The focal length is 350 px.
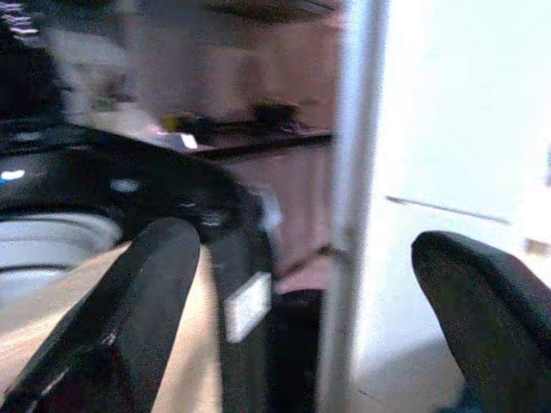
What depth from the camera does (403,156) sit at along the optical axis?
382 mm

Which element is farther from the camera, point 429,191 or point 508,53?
point 429,191

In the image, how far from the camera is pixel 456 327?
8.1 cm

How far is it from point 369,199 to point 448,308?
34.0 centimetres

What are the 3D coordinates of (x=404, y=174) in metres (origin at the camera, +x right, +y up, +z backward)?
(0.139, 0.036, -0.388)

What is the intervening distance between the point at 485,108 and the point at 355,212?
0.173m

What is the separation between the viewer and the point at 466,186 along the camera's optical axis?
1.166 ft

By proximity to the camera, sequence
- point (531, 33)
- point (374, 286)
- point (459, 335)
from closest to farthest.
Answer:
point (459, 335) < point (531, 33) < point (374, 286)

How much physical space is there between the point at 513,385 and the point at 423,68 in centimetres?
34.4

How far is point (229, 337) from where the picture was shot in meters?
0.377

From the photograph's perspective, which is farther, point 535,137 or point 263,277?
point 263,277

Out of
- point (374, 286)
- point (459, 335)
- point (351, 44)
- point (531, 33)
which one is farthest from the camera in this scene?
point (374, 286)

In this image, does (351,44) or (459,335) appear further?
(351,44)

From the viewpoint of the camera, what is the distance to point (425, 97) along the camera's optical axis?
0.352 metres

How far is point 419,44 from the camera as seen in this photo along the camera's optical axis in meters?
0.341

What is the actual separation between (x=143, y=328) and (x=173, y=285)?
0.018 meters

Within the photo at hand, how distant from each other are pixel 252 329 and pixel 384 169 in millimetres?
243

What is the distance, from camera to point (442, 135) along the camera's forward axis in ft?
1.160

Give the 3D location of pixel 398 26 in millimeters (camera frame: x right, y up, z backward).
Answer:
(118, 179, -345)

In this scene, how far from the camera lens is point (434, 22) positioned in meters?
0.329

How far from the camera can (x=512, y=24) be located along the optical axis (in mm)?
298

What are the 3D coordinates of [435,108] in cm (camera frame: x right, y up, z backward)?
(15.7, 9.8, -35.0)

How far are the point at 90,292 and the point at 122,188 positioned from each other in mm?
475
